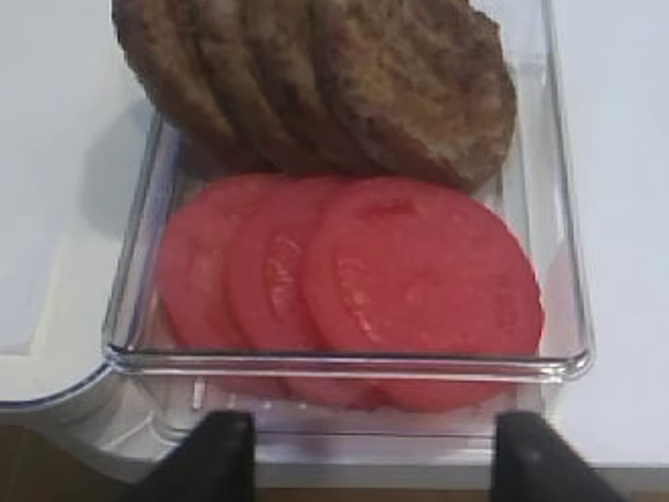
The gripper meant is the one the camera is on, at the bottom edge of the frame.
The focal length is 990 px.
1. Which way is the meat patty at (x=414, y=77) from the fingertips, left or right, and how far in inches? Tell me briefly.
Just about 0.6 inches right.
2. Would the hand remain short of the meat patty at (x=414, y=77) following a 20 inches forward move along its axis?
no
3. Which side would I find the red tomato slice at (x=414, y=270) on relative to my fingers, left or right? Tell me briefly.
It's right for the red tomato slice at (x=414, y=270).
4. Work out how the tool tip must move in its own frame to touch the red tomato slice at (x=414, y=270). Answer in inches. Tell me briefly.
Shift 0.5 inches right, 1.7 inches down and 7.4 inches forward.
